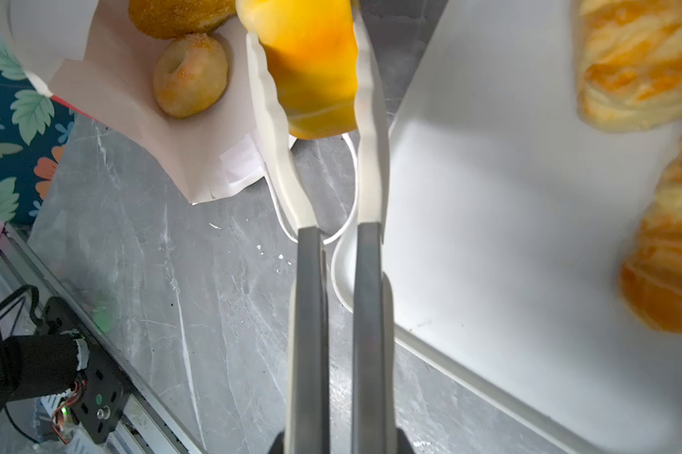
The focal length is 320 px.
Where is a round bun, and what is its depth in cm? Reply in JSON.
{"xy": [189, 74], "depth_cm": 30.9}
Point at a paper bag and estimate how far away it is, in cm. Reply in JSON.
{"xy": [65, 54], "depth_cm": 20.5}
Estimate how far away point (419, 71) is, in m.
0.250
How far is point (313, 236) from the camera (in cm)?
8.6
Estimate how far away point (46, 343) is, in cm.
35.2
